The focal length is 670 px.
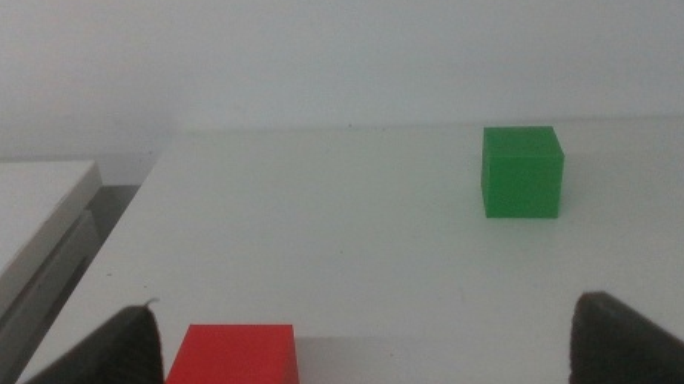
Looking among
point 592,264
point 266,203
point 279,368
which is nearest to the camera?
point 279,368

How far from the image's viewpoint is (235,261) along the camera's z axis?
460mm

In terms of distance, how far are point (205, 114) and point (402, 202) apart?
0.772ft

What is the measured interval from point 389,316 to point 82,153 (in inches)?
16.23

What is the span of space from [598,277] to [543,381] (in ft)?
0.342

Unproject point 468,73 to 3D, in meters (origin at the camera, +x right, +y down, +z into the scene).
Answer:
(0.115, -0.109, 0.610)

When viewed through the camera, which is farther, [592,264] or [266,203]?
[266,203]

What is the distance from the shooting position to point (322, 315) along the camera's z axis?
0.405m

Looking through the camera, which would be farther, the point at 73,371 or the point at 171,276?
the point at 171,276

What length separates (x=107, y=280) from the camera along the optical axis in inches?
17.75

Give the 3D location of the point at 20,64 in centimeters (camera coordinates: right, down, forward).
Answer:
(-30.0, -11.9, 63.2)

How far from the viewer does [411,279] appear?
43.0cm

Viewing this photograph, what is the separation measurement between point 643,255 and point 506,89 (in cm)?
22.9

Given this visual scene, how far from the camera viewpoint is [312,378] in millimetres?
360

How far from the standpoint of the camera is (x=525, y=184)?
47.2 cm

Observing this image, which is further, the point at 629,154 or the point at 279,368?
the point at 629,154

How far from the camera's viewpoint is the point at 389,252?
458 millimetres

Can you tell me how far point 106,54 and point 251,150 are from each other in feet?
0.529

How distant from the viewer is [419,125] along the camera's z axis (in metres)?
0.639

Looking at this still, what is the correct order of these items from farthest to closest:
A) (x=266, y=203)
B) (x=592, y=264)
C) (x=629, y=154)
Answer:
(x=629, y=154)
(x=266, y=203)
(x=592, y=264)

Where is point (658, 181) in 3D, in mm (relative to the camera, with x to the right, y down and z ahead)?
(247, -8, 524)

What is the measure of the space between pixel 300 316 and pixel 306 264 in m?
0.053

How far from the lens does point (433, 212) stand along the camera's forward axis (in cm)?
50.1
